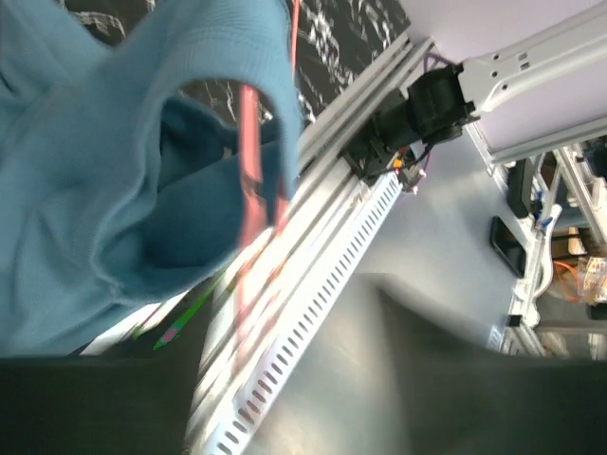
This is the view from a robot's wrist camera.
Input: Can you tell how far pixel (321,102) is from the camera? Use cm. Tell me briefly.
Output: The depth is 50.1 centimeters.
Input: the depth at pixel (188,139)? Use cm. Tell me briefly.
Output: Its depth is about 33.4 centimeters.
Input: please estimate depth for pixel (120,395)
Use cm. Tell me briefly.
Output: Its depth is about 7.9 centimeters.
